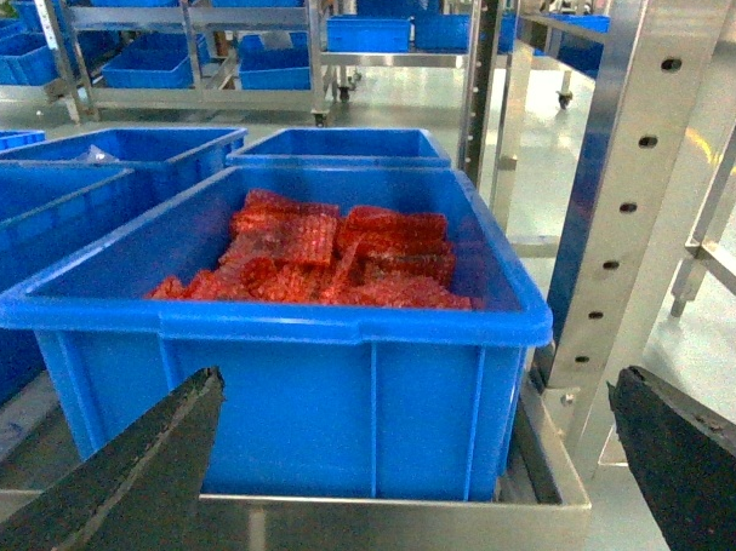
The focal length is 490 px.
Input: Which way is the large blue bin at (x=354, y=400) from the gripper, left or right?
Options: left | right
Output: left
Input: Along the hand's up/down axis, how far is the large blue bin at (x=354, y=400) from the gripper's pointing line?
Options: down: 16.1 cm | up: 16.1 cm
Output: down: 16.1 cm
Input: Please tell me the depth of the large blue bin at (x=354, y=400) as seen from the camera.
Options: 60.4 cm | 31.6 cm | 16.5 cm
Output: 31.6 cm
